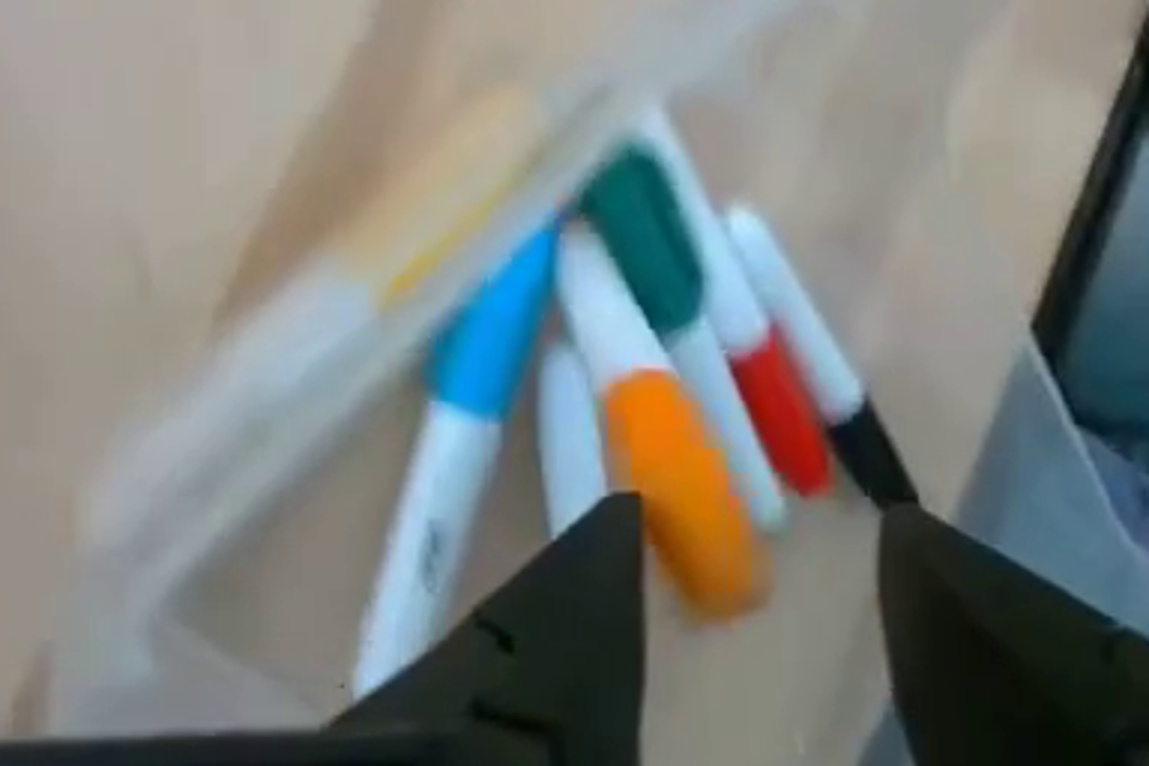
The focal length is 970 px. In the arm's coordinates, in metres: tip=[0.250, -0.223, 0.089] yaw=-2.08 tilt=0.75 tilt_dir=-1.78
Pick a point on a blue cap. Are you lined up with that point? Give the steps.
Blue cap: pixel (477, 366)
Spot straight below the gripper: (500, 452)
Offset right in the picture ≈ -0.003 m
Offset up in the picture ≈ 0.014 m
Picture right, in the arm's axes = (cos(yaw), sin(yaw)) = (cos(-2.08), sin(-2.08)) = (-0.487, -0.873)
Picture up, in the arm's axes = (-sin(yaw), cos(yaw)) = (0.873, -0.487)
Move = offset right × picture right + offset up × picture up = -0.003 × (-0.487, -0.873) + 0.014 × (0.873, -0.487) = (0.014, -0.004) m
Target = tip + move = (0.250, -0.223) + (0.014, -0.004) = (0.264, -0.227) m
Distance to move = √(0.014² + (-0.004)²) = 0.015 m
Lined up (within 0.02 m)? 0.015 < 0.02, so yes
